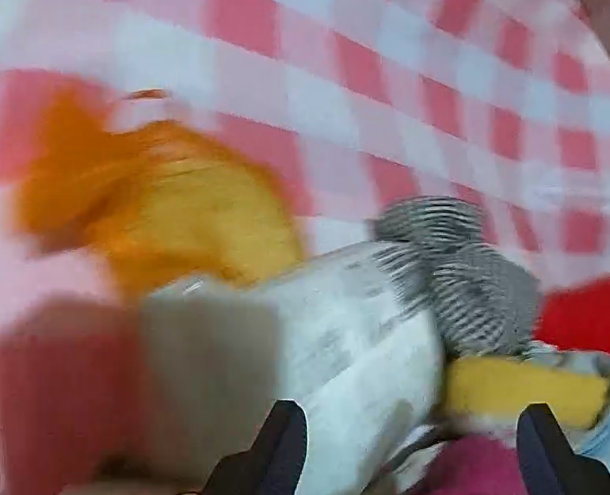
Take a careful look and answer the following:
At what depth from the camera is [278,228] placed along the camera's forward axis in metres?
0.20

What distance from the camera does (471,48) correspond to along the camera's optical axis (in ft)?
1.49

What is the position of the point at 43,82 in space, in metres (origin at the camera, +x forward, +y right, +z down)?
(0.171, -0.110, -0.067)

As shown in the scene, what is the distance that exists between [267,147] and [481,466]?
0.616 ft

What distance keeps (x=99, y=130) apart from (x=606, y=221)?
0.56 m

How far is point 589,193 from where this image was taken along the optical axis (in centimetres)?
51.0

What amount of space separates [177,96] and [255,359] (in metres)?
0.14

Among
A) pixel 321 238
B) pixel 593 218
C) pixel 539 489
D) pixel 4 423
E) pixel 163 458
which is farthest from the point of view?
pixel 593 218

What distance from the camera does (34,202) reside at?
12.4 cm

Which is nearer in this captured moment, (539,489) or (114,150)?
(539,489)

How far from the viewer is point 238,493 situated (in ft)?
0.27

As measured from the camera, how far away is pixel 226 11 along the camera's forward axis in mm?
267

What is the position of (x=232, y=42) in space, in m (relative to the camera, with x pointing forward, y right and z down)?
(0.265, -0.046, -0.118)

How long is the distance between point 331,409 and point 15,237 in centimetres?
12.2

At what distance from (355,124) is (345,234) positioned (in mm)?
93

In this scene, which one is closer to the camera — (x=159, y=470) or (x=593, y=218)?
(x=159, y=470)

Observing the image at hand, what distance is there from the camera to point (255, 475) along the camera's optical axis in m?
0.09

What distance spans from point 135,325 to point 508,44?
488mm

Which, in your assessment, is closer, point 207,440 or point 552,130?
point 207,440

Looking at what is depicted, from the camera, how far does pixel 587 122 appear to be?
1.736ft

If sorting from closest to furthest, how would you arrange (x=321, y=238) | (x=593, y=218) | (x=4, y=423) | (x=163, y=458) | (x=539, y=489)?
(x=539, y=489), (x=4, y=423), (x=163, y=458), (x=321, y=238), (x=593, y=218)

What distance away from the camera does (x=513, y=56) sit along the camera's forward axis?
488mm

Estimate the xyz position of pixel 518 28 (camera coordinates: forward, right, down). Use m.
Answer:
(0.475, 0.228, -0.256)
